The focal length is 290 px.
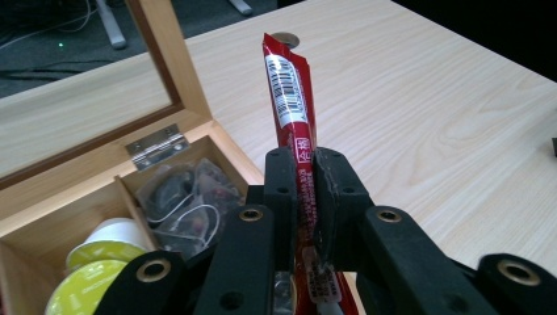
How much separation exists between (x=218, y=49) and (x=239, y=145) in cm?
18.7

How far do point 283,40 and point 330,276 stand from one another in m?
0.411

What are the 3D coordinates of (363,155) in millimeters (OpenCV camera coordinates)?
(89, -2, 302)

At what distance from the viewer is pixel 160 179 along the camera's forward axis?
19.7 centimetres

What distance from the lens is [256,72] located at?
0.383 metres

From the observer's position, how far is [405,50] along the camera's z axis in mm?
427

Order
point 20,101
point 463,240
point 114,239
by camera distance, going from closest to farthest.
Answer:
point 114,239, point 463,240, point 20,101

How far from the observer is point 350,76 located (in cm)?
38.3

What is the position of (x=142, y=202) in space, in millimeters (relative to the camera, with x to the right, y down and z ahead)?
(-89, 29, 185)

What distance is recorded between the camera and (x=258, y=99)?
35.1 centimetres

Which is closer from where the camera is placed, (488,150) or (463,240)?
(463,240)

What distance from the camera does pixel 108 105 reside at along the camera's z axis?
337mm

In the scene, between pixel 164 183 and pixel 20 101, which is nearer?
pixel 164 183

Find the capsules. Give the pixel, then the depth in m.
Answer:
[99, 261], 0.181 m

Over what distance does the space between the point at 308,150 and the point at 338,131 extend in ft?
0.734

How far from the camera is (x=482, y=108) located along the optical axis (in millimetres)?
355

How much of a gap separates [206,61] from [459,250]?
0.367m

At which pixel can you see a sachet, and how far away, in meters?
(289, 99), 0.120 meters

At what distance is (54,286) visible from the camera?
186 mm
